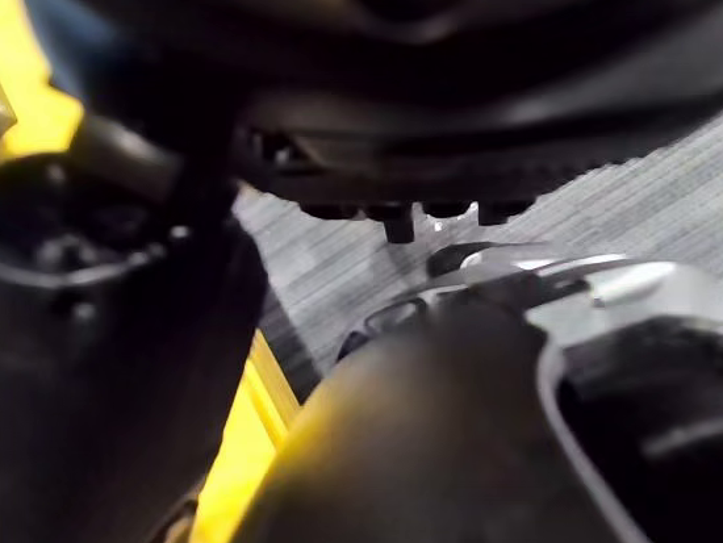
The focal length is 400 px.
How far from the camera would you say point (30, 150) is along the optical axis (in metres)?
0.51

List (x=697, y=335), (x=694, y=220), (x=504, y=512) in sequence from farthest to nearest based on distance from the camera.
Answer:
(x=694, y=220) → (x=697, y=335) → (x=504, y=512)

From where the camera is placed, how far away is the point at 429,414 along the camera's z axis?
3.41 inches

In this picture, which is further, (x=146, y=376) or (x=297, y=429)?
(x=297, y=429)

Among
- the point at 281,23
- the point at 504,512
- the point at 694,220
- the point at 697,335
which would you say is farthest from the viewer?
the point at 694,220

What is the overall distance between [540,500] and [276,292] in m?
0.69

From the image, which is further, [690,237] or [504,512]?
[690,237]

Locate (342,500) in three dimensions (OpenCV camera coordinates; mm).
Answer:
(-4, 44, 74)

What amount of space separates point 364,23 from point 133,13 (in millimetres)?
22

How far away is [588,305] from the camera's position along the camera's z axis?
0.15m

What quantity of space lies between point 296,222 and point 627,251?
21.49 inches

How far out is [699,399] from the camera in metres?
0.08

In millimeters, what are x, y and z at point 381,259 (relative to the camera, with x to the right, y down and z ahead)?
(36, -18, 684)

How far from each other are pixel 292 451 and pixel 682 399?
8.7cm

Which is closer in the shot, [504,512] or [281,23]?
[281,23]

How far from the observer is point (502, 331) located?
0.12 m

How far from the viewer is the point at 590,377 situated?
0.09 m

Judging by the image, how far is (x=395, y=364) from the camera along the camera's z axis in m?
0.10

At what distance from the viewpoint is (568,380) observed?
0.309 feet

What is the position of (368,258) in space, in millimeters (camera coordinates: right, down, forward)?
(13, -20, 690)

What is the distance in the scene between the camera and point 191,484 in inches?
2.97

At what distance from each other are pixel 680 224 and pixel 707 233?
4.1 cm

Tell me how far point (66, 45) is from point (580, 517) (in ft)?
0.30
